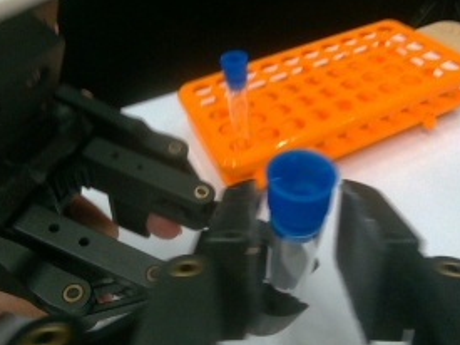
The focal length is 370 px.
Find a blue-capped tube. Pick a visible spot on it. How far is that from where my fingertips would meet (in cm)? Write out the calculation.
Where the fingertips would meet: at (290, 213), depth ≈ 11.2 cm
Blue-capped tube: at (235, 59), depth ≈ 22.0 cm
Ahead = object depth - fingertip depth = 22.0 - 11.2 = 10.8 cm
Right of the fingertips ≈ -2.5 cm
Down from the fingertips ≈ -8.7 cm
Distance = √(ahead² + right² + down²) = √(10.8² + (-2.5)² + (-8.7)²) = 14.1 cm
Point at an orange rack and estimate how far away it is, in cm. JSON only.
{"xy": [365, 84], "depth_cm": 30.5}
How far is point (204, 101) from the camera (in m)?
0.318
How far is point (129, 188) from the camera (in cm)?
14.0
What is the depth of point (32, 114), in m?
0.132
